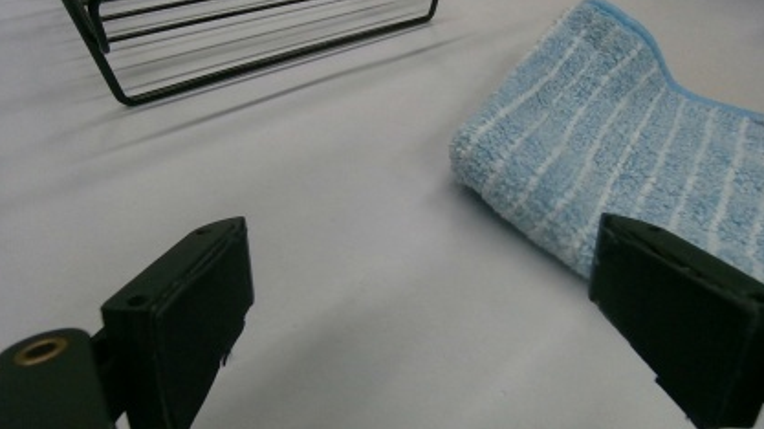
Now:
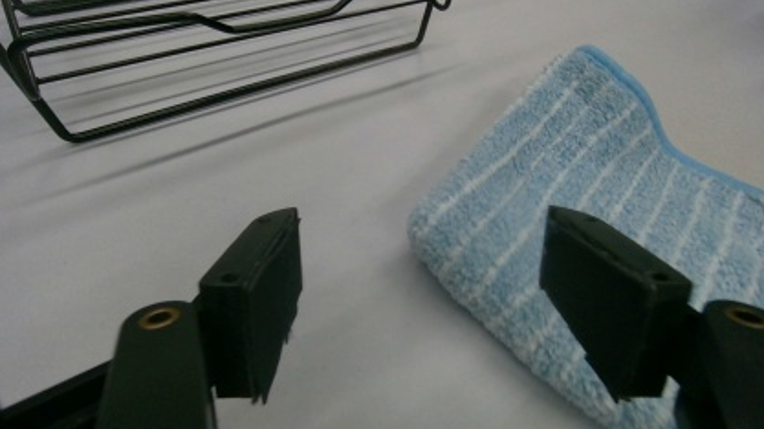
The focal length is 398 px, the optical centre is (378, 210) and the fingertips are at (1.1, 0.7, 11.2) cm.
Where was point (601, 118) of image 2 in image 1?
[611, 59]
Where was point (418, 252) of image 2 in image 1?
[463, 171]
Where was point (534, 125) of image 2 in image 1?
[551, 68]
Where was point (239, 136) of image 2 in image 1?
[277, 97]
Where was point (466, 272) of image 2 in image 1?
[509, 181]
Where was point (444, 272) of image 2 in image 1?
[489, 184]
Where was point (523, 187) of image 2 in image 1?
[548, 118]
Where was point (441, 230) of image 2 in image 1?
[483, 147]
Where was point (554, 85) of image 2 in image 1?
[565, 34]
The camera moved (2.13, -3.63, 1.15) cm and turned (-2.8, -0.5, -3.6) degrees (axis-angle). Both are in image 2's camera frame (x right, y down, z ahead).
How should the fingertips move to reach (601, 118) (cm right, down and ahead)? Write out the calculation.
Same point in image 1: (611, 59)
Lens distortion: small
With the camera's turn undone = (611, 59) rotated by (2.8, 0.5, 3.6) degrees = (630, 51)
Disparity in y = 51 - 118 = -67 px
Pixels from centre = 51 - 210 = -159 px
Depth = (focal length * move down - pixels from centre * move ahead) / disparity = (398 * (-3.63) - (-159) * 1.15) / (-67) = (-1444.74 - (-182.85)) / (-67) = -1261.89 / (-67) = 18.8 cm
Right of the camera ~ 10.7 cm
Down from the camera ~ -4.4 cm
Offset = (right, down, depth) - fingertips = (10.7, -4.4, 18.8) - (1.1, 0.7, 11.2) = (9.6, -5.1, 7.6) cm
Between the fingers? no
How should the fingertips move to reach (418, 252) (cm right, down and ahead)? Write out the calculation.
Same point in image 1: (463, 171)
Lens distortion: small
With the camera's turn undone = (463, 171) rotated by (2.8, 0.5, 3.6) degrees = (470, 157)
Disparity in y = 157 - 252 = -95 px
Pixels from centre = 157 - 210 = -53 px
Depth = (focal length * move down - pixels from centre * move ahead) / disparity = (398 * (-3.63) - (-53) * 1.15) / (-95) = (-1444.74 - (-60.95)) / (-95) = -1383.79 / (-95) = 14.6 cm
Right of the camera = (x - centre x) * depth / focal length = (418 - 378) * 14.6 / 398 = 1.5 cm
Down from the camera = (y - centre y) * depth / focal length = (252 - 210) * 14.6 / 398 = 1.5 cm
Offset = (right, down, depth) - fingertips = (1.5, 1.5, 14.6) - (1.1, 0.7, 11.2) = (0.4, 0.8, 3.4) cm
Between the fingers? no
